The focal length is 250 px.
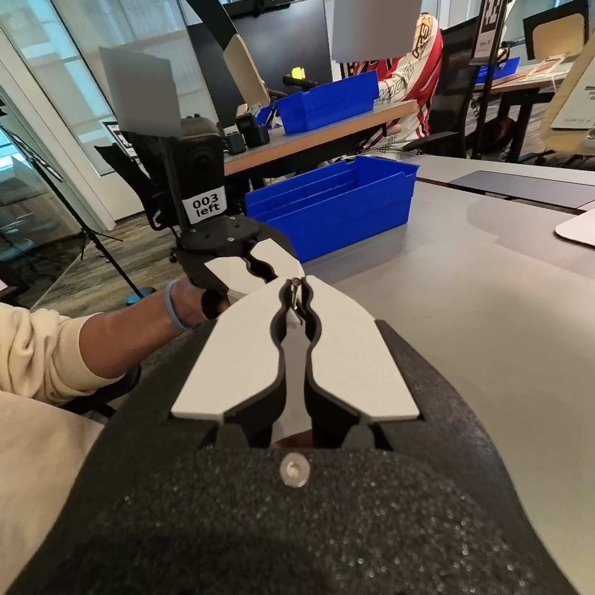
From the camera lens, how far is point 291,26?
3.069m

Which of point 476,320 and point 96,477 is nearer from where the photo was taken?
point 96,477

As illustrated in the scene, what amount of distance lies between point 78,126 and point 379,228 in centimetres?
536.8

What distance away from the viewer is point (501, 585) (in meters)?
0.037

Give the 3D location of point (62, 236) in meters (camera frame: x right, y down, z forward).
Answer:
(-3.447, -0.899, 3.666)

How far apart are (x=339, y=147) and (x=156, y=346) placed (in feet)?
2.568

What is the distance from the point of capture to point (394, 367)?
0.250 ft

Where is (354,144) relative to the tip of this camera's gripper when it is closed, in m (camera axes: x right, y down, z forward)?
(0.185, -0.486, 0.664)

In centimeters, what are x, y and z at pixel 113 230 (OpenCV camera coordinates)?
(-312.6, -114.2, 425.0)

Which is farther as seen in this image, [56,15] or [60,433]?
[56,15]

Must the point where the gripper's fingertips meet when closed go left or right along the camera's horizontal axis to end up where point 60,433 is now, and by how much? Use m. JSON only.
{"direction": "left", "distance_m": 0.257}

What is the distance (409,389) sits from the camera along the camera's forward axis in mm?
69

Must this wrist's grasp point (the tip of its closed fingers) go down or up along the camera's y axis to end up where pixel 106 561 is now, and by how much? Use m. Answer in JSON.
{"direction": "down", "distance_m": 0.050}

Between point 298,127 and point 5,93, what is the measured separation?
4.740m

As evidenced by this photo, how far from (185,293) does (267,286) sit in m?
0.215

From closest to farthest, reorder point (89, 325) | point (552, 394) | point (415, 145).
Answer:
1. point (552, 394)
2. point (89, 325)
3. point (415, 145)

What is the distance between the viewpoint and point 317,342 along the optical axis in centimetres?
8.5

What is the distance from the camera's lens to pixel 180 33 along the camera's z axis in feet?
11.647

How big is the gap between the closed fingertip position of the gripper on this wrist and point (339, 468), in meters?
0.104

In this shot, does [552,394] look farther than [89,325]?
No

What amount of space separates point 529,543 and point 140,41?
5.470 metres

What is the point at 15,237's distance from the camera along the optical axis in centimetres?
316.2

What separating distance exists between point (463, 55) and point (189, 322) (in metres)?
1.704

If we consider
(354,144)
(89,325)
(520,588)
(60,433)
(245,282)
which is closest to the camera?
(520,588)

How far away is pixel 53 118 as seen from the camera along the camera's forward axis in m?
3.571

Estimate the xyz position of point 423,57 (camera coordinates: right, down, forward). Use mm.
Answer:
(491, -935, 972)

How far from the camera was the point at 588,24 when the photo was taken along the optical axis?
62.65 inches
